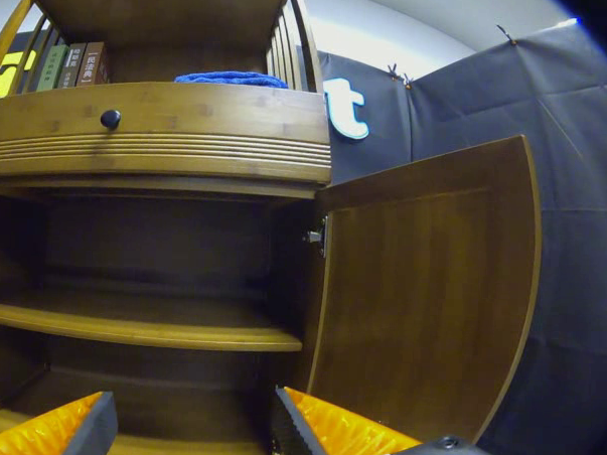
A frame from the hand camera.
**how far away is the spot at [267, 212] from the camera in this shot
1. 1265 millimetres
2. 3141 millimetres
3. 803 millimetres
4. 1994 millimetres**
3

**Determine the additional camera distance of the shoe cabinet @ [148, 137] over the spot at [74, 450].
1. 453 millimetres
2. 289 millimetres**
2

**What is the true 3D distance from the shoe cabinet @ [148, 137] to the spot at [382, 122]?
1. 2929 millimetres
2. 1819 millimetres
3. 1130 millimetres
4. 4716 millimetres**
3

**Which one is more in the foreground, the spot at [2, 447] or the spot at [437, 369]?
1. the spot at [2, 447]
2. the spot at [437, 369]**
1

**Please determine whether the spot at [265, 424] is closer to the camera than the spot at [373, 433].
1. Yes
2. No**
2

